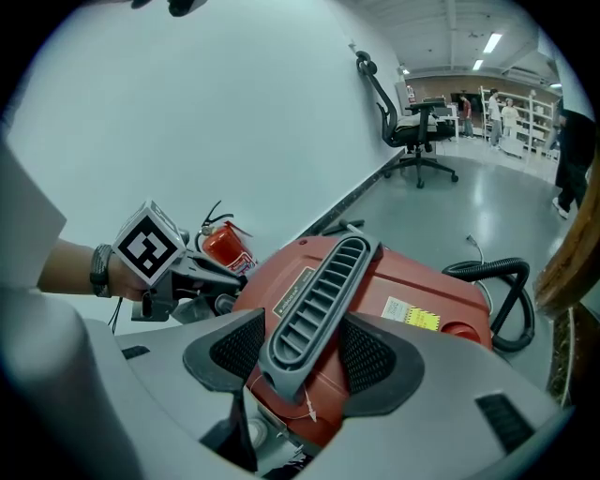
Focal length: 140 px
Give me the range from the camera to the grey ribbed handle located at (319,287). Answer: Approximately 103 millimeters.
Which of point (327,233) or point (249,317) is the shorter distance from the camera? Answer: Point (249,317).
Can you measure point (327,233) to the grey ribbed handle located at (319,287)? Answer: Approximately 772 millimeters.
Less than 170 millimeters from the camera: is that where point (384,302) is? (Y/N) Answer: Y.
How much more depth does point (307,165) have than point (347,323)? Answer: Approximately 621 millimeters.
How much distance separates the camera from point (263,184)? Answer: Approximately 599 millimeters.
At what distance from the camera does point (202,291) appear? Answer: Approximately 177 millimeters.
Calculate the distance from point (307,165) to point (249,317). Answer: Approximately 778 millimeters.
